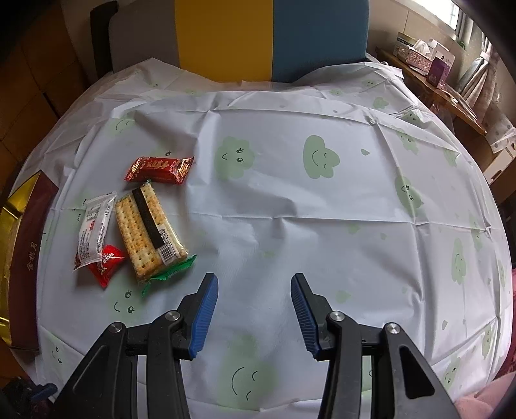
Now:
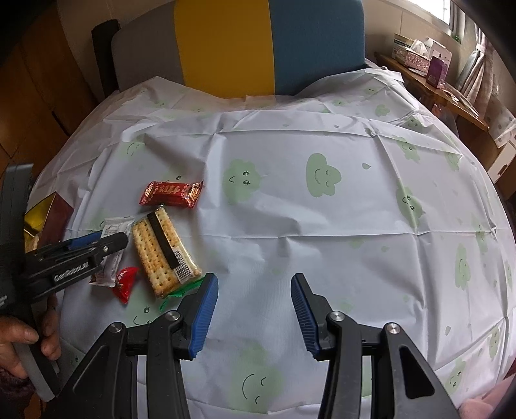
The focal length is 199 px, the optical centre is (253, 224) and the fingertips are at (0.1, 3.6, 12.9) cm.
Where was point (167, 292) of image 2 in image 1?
[150, 275]
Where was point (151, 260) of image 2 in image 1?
[134, 239]
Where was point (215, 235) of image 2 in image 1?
[204, 214]
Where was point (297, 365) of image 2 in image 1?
[290, 358]
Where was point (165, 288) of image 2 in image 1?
[147, 270]
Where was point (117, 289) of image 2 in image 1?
[97, 273]
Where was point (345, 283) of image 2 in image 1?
[343, 270]
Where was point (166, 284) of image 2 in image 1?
[149, 266]
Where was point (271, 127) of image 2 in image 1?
[268, 107]
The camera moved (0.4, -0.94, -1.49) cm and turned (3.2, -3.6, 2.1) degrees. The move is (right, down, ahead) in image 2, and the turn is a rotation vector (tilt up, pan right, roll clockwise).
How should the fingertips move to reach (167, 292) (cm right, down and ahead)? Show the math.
Same point in image 1: (150, 275)
Lens distortion: too large to triangulate
Depth by eye ≈ 16.0 cm
Right of the camera ≈ -7.8 cm
Down from the camera ≈ 6.1 cm
Offset = (right, down, depth) - fingertips = (-7.8, 6.1, 16.0) - (0.1, 3.6, 12.9) = (-7.9, 2.5, 3.1) cm
Would closing now pinch that exact spot? no
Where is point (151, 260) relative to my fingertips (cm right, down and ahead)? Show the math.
Same point in image 1: (134, 239)
Lens distortion: too large to triangulate
Depth by eye ≈ 17.2 cm
Right of the camera ≈ -9.9 cm
Down from the camera ≈ 3.5 cm
Offset = (right, down, depth) - fingertips = (-9.9, 3.5, 17.2) - (0.1, 3.6, 12.9) = (-10.0, -0.1, 4.3) cm
Would closing now pinch that exact spot? no
